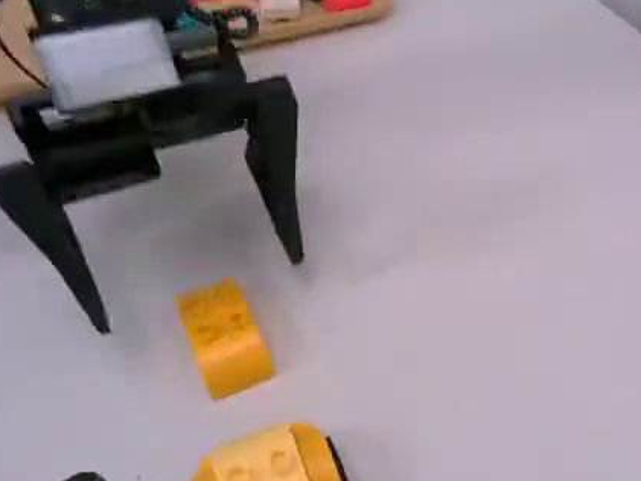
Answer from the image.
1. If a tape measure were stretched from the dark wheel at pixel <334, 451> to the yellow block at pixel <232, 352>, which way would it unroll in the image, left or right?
left
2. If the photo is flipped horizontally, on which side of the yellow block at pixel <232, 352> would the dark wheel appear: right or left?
left
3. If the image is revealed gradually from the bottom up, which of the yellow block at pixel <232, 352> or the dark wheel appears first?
the dark wheel
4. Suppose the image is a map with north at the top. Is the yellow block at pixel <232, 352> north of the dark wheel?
yes
